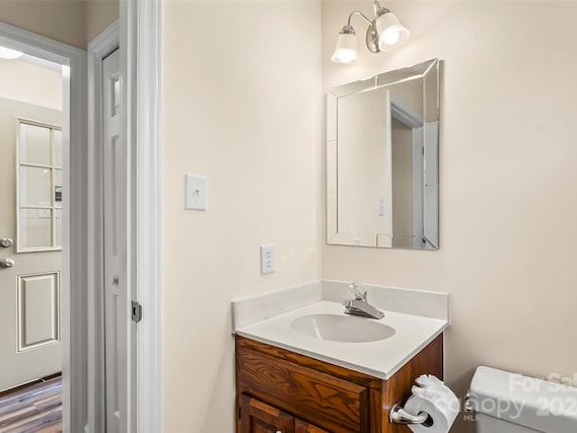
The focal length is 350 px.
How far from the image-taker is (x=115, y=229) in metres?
1.69

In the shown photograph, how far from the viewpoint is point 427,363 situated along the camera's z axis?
115cm

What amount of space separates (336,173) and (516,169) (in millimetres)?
704

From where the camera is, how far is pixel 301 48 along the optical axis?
154 cm

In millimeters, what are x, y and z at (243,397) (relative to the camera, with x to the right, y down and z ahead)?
(-153, 621, 1193)

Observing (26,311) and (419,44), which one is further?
(26,311)

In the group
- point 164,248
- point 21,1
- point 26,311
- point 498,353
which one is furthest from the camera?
point 26,311

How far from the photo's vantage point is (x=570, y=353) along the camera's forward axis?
107cm

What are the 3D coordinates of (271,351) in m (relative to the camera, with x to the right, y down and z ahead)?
(-0.05, 0.43, 1.10)

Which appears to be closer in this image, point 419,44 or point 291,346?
point 291,346

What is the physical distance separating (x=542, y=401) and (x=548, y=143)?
776 mm

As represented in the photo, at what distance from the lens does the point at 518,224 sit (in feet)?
3.82

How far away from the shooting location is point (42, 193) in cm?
258

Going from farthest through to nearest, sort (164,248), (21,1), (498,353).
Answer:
1. (21,1)
2. (498,353)
3. (164,248)

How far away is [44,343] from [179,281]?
2.21 meters

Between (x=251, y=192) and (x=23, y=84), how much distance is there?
2453mm

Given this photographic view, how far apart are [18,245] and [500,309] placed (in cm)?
290

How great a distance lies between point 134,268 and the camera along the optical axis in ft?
3.27

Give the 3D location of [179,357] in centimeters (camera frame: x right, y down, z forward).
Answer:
(-33, 43, 105)

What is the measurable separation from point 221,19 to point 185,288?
2.99ft

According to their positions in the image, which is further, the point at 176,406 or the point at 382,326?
the point at 382,326

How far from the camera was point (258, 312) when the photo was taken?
4.21 feet

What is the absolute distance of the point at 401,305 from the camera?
140 centimetres
